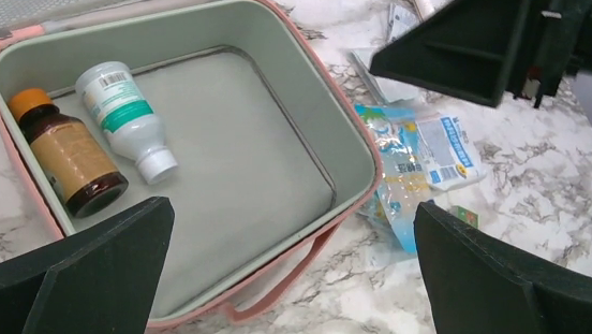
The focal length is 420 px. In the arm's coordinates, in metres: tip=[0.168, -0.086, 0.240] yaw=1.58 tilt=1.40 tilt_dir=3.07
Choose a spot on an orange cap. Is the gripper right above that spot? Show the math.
Orange cap: at (32, 97)
Spot straight below the gripper: (172, 311)
Error right in the picture ~ -0.131 m
Error up in the picture ~ 0.135 m
Picture right, in the arm's axes = (cos(yaw), sin(yaw)) = (cos(1.58), sin(1.58)) = (-0.009, 1.000)
Picture up, in the arm's axes = (-sin(yaw), cos(yaw)) = (-1.000, -0.009)
Move = error right * picture right + error up * picture up = -0.131 * (-0.009, 1.000) + 0.135 * (-1.000, -0.009) = (-0.134, -0.132) m
Goal = tip + move = (0.168, -0.086) + (-0.134, -0.132) = (0.034, -0.218) m
Distance to move = sqrt((-0.134)**2 + (-0.132)**2) = 0.188 m
Lined up (within 0.02 m)? 0.188 >= 0.02, so no
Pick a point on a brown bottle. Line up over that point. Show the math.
Brown bottle: at (87, 182)
Spot straight below the gripper: (172, 311)
Error right in the picture ~ -0.079 m
Error up in the picture ~ 0.074 m
Picture right, in the arm's axes = (cos(yaw), sin(yaw)) = (cos(1.58), sin(1.58)) = (-0.009, 1.000)
Picture up, in the arm's axes = (-sin(yaw), cos(yaw)) = (-1.000, -0.009)
Move = error right * picture right + error up * picture up = -0.079 * (-0.009, 1.000) + 0.074 * (-1.000, -0.009) = (-0.073, -0.080) m
Goal = tip + move = (0.168, -0.086) + (-0.073, -0.080) = (0.095, -0.166) m
Distance to move = sqrt((-0.073)**2 + (-0.080)**2) = 0.108 m
Already lined up (within 0.02 m)? 0.108 >= 0.02, so no
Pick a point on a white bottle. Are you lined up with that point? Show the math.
White bottle: at (133, 129)
Spot straight below the gripper: (172, 311)
Error right in the picture ~ -0.058 m
Error up in the picture ~ 0.124 m
Picture right, in the arm's axes = (cos(yaw), sin(yaw)) = (cos(1.58), sin(1.58)) = (-0.009, 1.000)
Picture up, in the arm's axes = (-sin(yaw), cos(yaw)) = (-1.000, -0.009)
Move = error right * picture right + error up * picture up = -0.058 * (-0.009, 1.000) + 0.124 * (-1.000, -0.009) = (-0.123, -0.059) m
Goal = tip + move = (0.168, -0.086) + (-0.123, -0.059) = (0.045, -0.145) m
Distance to move = sqrt((-0.123)**2 + (-0.059)**2) = 0.136 m
Lined up (within 0.02 m)? 0.136 >= 0.02, so no
